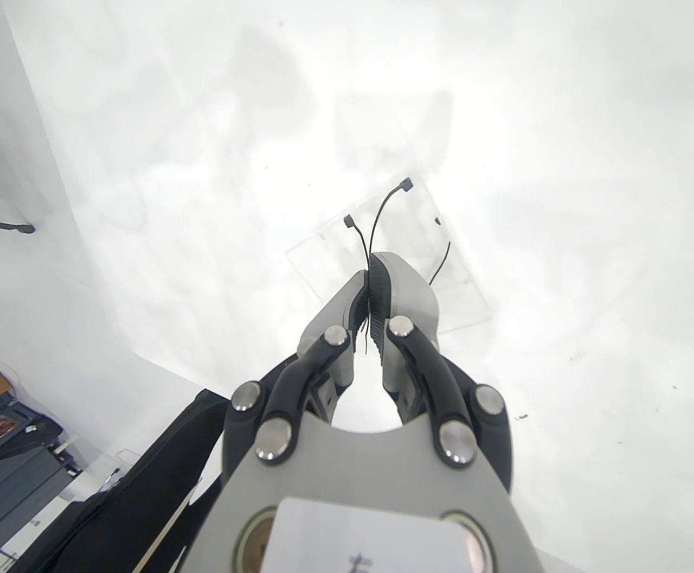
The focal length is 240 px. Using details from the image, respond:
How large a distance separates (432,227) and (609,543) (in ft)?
1.376

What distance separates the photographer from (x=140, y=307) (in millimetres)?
285

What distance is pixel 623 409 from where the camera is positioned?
187mm

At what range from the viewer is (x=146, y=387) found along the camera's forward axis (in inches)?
77.68

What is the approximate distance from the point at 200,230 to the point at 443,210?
203 mm

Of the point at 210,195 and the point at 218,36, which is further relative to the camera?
the point at 210,195

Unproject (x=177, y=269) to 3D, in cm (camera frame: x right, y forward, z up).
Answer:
(-19.0, 24.0, -0.1)

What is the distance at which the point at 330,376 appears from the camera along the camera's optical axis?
78 millimetres

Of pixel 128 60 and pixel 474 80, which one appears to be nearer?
pixel 474 80

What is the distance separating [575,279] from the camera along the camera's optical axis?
6.06 inches

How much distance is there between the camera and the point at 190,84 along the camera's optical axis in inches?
6.24

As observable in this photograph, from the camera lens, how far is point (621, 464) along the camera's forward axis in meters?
0.212

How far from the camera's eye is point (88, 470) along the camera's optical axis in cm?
355.2

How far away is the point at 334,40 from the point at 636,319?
0.814 feet

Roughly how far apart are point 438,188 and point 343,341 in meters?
0.114

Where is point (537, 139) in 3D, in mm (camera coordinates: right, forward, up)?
(90, 129, 68)

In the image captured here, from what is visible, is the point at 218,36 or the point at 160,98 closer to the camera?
the point at 218,36

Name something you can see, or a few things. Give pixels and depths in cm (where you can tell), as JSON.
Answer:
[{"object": "zip ties", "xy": [406, 184]}, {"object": "tray", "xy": [461, 295], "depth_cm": 17.8}]
